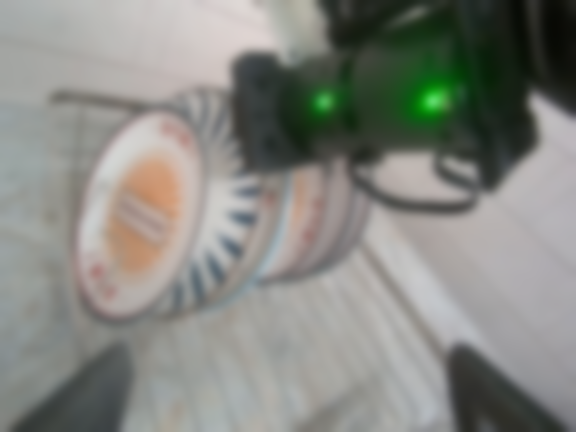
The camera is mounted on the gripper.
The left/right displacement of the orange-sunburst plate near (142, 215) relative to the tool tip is 0.128 meters left.
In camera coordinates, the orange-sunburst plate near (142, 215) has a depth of 0.302 meters.
